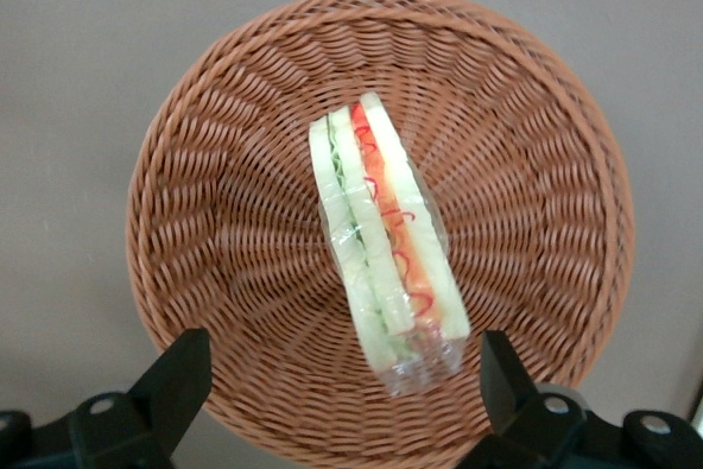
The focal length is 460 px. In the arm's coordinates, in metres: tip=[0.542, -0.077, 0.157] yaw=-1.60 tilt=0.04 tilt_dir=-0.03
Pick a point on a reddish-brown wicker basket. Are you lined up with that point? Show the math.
Reddish-brown wicker basket: pixel (238, 197)
Going straight down, the gripper lands at: (355, 297)
Error right in the image ≈ -0.081 m
Error up in the image ≈ 0.030 m
Image right, in the arm's axes = (cos(yaw), sin(yaw)) = (cos(-1.60), sin(-1.60)) = (-0.029, -1.000)
Image up, in the arm's axes = (-sin(yaw), cos(yaw)) = (1.000, -0.029)
Move = error right * image right + error up * image up = -0.081 * (-0.029, -1.000) + 0.030 * (1.000, -0.029) = (0.032, 0.080) m
New position = tip + move = (0.542, -0.077) + (0.032, 0.080) = (0.574, 0.003) m
Length of the move = sqrt(0.032^2 + 0.080^2) = 0.086 m
Lined up (within 0.02 m)? 0.086 >= 0.02, so no
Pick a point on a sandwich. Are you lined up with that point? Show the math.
Sandwich: pixel (380, 230)
Going straight down, the gripper lands at: (355, 297)
Error right in the image ≈ 0.012 m
Error up in the image ≈ 0.026 m
Image right, in the arm's axes = (cos(yaw), sin(yaw)) = (cos(-1.60), sin(-1.60)) = (-0.029, -1.000)
Image up, in the arm's axes = (-sin(yaw), cos(yaw)) = (1.000, -0.029)
Move = error right * image right + error up * image up = 0.012 * (-0.029, -1.000) + 0.026 * (1.000, -0.029) = (0.026, -0.013) m
New position = tip + move = (0.542, -0.077) + (0.026, -0.013) = (0.568, -0.090) m
Length of the move = sqrt(0.026^2 + (-0.013)^2) = 0.029 m
Lined up (within 0.02 m)? 0.029 >= 0.02, so no
